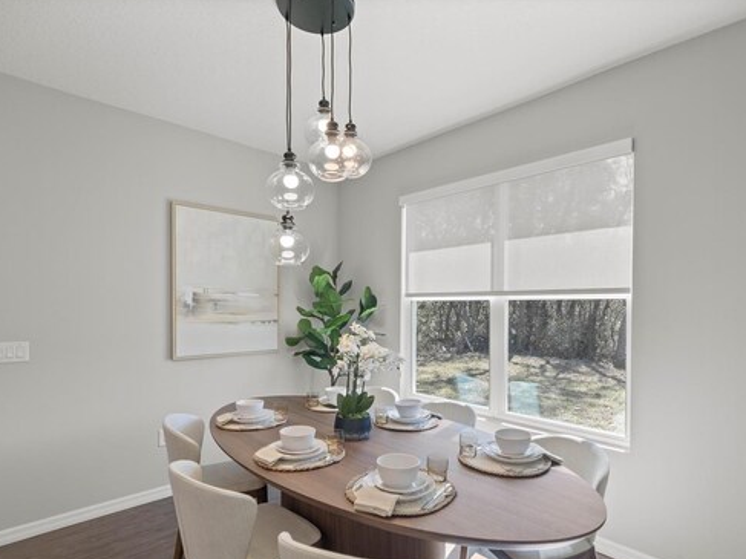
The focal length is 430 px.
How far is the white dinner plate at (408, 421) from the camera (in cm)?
217.2
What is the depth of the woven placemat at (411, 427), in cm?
212.1
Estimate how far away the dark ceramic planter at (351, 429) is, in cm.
192.2
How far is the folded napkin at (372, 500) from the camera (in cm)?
127.9
